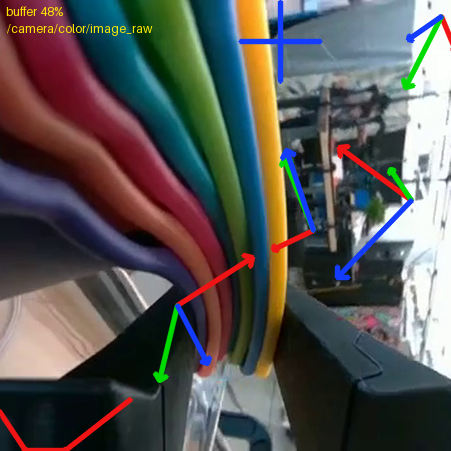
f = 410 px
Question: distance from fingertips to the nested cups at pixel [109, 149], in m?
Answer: 0.063

